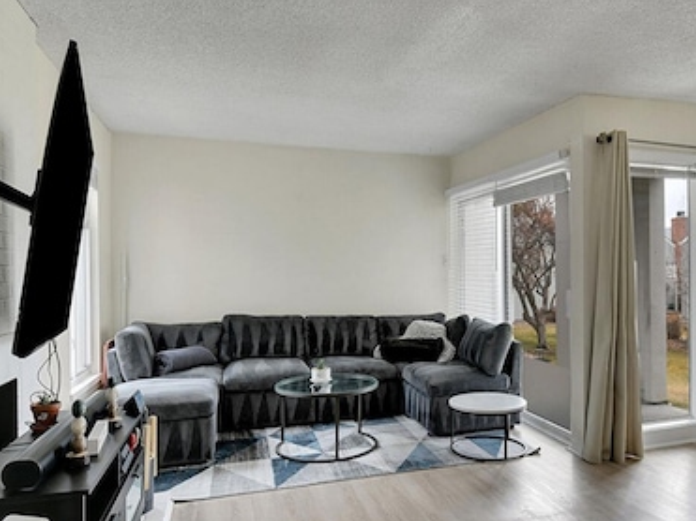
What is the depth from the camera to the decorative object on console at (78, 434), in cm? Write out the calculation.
Edge pixels: (77, 399), (78, 468)
True span across the view ≈ 24.2 cm
Apparent span = √((78 − 77)² + (468 − 399)²) = 69 px
Focal length ≈ 560 px
Distance from the camera = focal length × true span / apparent span = 560 × 24.2 / 69 = 196.4 cm
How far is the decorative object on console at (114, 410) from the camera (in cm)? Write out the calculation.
Edge pixels: (108, 385), (117, 429)
True span across the view ≈ 19.8 cm
Apparent span = √((117 − 108)² + (429 − 385)²) = 45 px
Distance from the camera = focal length × true span / apparent span = 560 × 19.8 / 45 = 246.4 cm
